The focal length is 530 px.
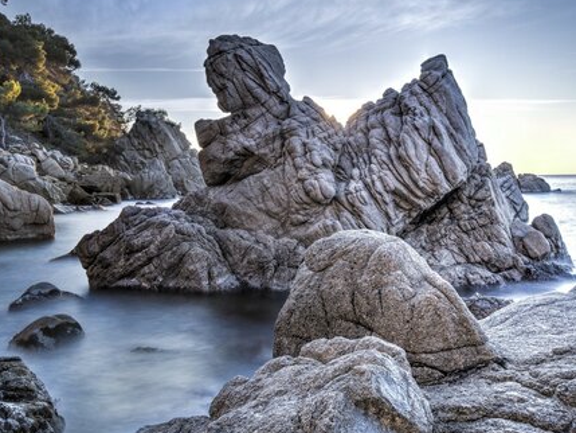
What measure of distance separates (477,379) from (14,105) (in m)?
46.9

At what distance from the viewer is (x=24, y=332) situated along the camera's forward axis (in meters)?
12.9

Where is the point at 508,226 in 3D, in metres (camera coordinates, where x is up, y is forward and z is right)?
(-0.50, 26.17, 10.40)

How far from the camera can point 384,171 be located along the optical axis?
79.9 feet

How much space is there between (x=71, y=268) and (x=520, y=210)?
82.0 ft

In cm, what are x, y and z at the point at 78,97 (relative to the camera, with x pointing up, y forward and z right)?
(1442, 6286, -2539)

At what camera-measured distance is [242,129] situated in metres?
25.1

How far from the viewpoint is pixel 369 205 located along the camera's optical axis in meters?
23.5

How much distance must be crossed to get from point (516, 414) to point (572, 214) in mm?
72273

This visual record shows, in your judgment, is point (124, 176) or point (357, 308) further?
point (124, 176)

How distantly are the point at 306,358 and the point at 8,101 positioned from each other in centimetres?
4540

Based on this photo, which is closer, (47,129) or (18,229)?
(18,229)

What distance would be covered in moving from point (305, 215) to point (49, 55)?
48.3m

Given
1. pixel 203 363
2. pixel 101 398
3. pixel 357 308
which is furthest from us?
pixel 203 363

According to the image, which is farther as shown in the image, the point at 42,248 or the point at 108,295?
the point at 42,248

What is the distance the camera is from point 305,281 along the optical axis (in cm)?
891

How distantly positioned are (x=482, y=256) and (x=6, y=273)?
2058 centimetres

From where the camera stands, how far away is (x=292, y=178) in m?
23.4

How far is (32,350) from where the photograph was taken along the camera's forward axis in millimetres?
12351

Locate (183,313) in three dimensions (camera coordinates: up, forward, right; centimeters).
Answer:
(-319, 1704, -343)

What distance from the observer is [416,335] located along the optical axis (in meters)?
7.19

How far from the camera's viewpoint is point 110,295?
1879 cm

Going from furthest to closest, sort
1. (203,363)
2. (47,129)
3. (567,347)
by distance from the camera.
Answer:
(47,129), (203,363), (567,347)
